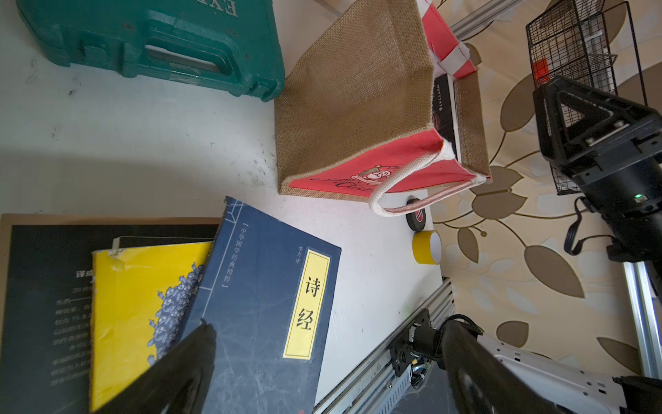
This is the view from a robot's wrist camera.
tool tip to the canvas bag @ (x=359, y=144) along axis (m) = 0.210
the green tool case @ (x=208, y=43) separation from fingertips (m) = 0.329
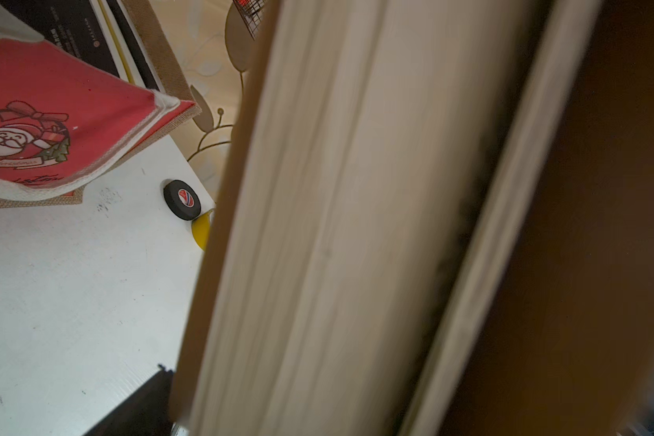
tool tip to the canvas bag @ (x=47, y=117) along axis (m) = 0.197
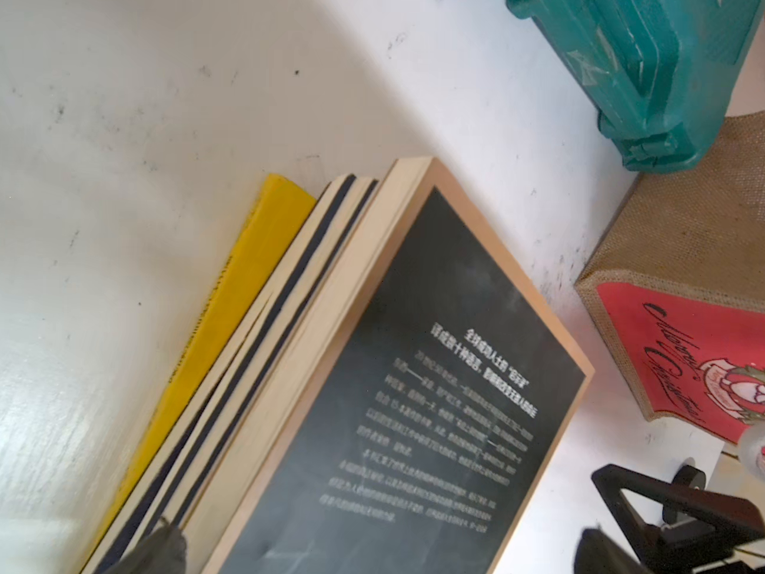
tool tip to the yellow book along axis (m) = 0.114
